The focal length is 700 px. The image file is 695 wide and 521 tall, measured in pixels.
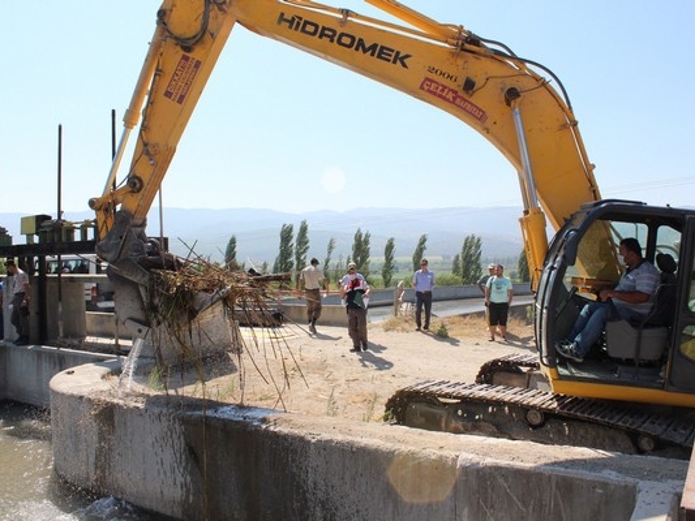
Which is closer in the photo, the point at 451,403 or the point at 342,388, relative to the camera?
the point at 451,403

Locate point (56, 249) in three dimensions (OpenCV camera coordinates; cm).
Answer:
(-463, -18, 1121)

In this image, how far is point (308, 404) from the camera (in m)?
8.21

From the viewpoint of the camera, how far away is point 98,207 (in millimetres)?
7181

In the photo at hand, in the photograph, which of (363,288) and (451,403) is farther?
(363,288)

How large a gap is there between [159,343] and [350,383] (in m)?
3.26

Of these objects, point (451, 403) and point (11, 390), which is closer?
point (451, 403)

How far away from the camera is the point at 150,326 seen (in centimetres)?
669

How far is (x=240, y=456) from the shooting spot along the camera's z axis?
239 inches

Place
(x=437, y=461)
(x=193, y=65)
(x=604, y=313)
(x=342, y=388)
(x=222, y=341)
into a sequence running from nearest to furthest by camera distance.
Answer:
1. (x=437, y=461)
2. (x=604, y=313)
3. (x=193, y=65)
4. (x=342, y=388)
5. (x=222, y=341)

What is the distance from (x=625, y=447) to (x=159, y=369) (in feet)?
16.1

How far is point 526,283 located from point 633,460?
104 ft

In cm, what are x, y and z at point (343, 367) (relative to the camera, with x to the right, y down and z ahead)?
(-6, 160, 1038)

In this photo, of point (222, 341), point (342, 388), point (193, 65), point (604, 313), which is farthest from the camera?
point (222, 341)

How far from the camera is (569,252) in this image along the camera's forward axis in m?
5.71

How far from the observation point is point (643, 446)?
218 inches

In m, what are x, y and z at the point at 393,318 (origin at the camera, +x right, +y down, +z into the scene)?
(1.05, 1.33, 15.95)

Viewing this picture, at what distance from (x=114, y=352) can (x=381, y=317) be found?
9.87m

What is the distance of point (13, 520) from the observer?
6776 mm

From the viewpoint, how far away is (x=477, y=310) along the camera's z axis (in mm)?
21923

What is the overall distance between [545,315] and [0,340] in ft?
36.3

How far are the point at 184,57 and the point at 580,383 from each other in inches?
194

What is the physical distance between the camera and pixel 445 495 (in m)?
4.85
